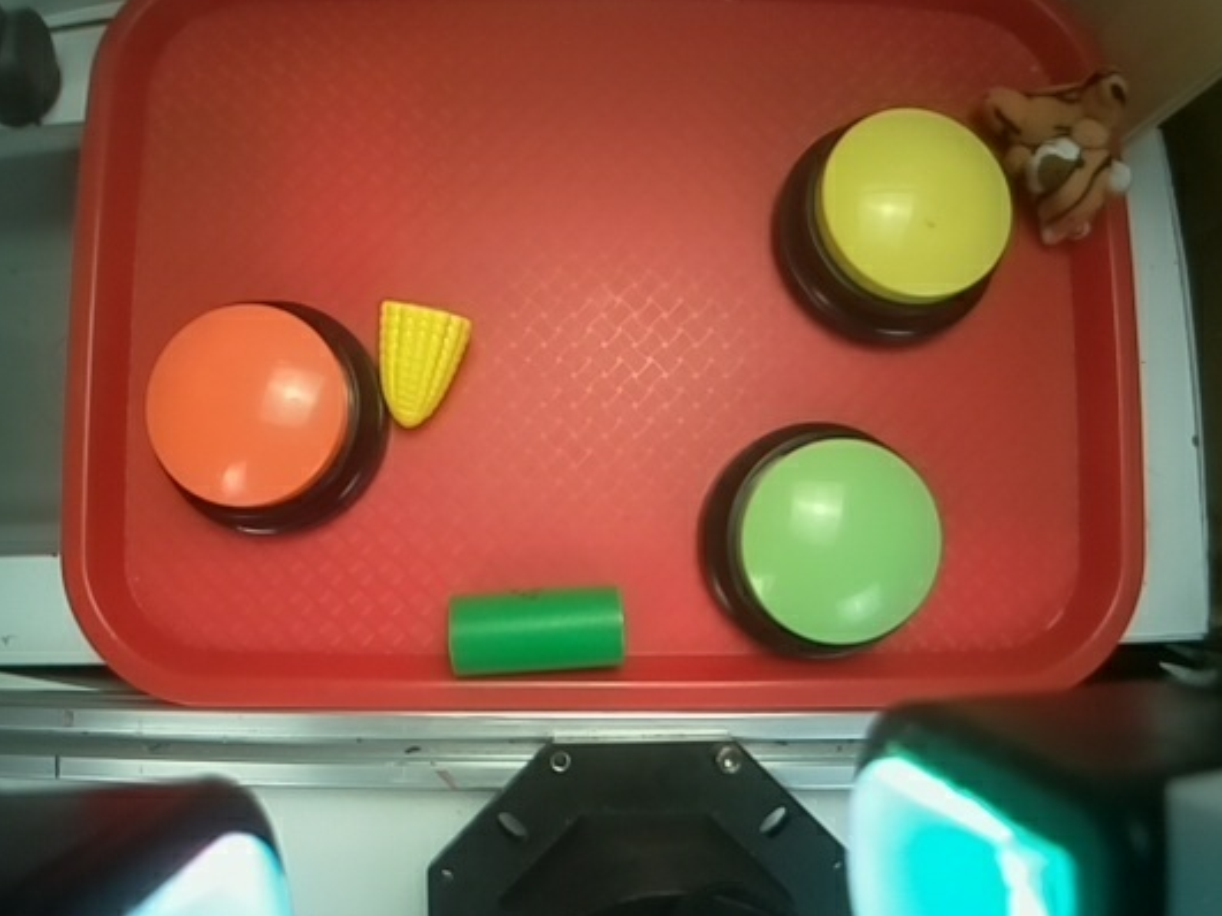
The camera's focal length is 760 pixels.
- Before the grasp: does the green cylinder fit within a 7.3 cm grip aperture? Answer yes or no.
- yes
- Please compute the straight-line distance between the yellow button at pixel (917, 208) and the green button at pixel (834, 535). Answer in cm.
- 12.1 cm
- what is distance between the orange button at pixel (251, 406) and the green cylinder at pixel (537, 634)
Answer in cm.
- 12.7 cm
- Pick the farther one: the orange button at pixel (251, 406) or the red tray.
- the red tray
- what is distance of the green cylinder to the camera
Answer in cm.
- 27.2 cm
